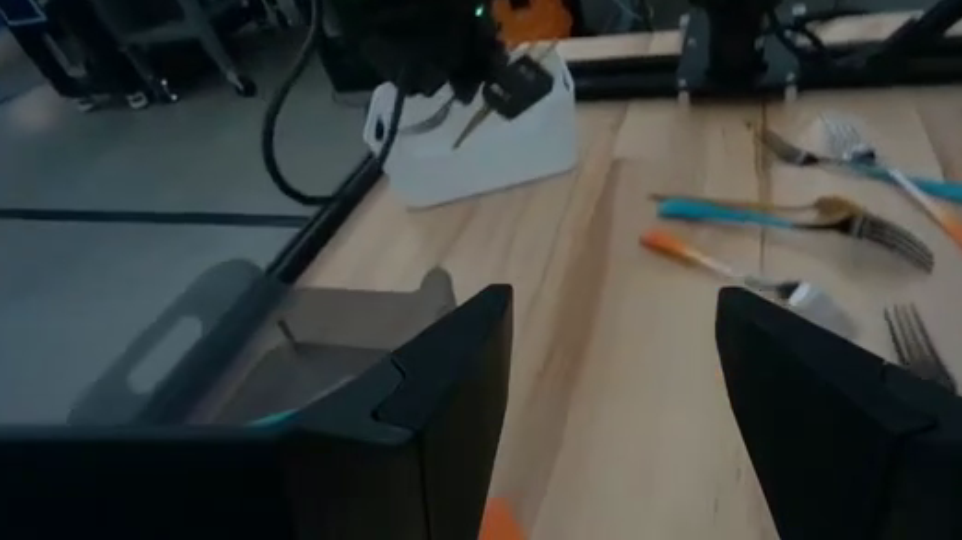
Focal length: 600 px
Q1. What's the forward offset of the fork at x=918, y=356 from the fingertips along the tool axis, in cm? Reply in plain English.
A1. For the fingertips to be even with the fork at x=918, y=356, the arm must advance 20.2 cm.

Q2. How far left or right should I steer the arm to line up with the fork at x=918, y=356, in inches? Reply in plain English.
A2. The sideways correction needed to align the end effector with the fork at x=918, y=356 is 7.6 in right.

